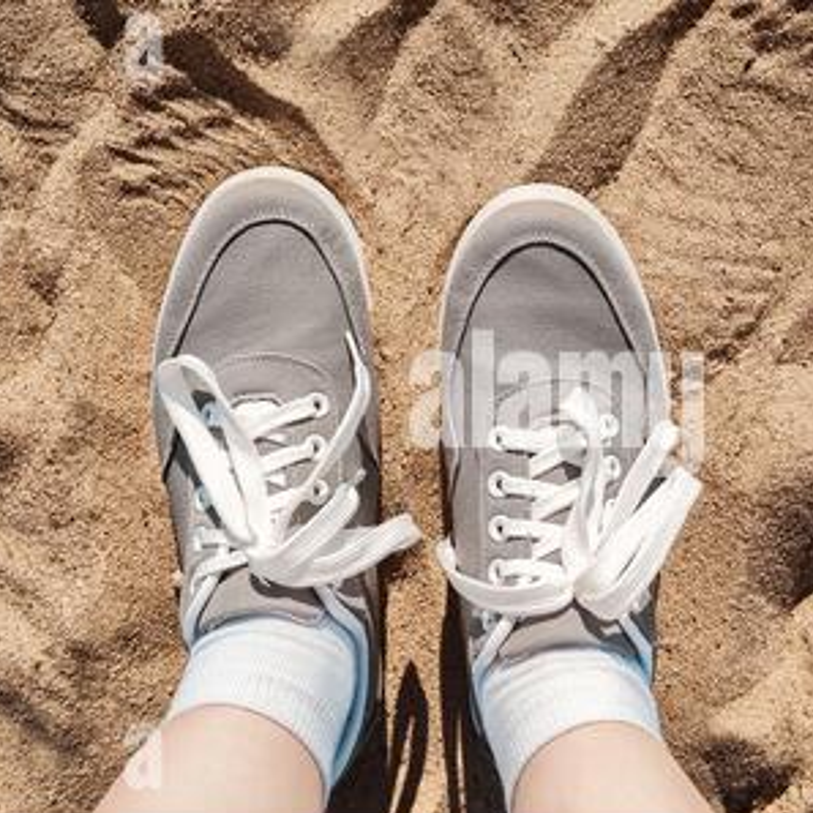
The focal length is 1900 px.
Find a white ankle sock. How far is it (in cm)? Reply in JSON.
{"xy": [282, 680], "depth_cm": 75.8}
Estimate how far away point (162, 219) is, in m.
0.834
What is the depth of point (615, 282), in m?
0.838
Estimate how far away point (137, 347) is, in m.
0.837
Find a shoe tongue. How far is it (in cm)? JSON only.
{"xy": [574, 617], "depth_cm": 79.6}
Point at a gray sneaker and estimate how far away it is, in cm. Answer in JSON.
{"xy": [274, 418], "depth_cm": 83.7}
